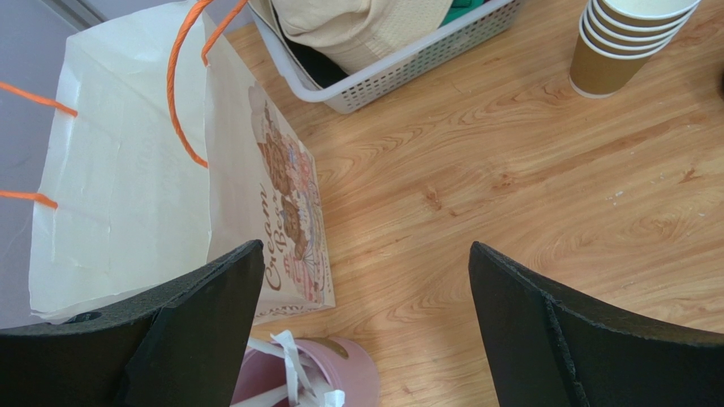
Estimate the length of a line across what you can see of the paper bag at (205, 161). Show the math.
Real size ≈ 27.7 cm
Endpoints: (46, 159), (314, 163)
Size in the image = √((314 - 46)² + (163 - 159)²) = 268 px
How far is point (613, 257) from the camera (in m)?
0.398
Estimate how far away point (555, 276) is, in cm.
40.5
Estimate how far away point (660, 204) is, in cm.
40.3
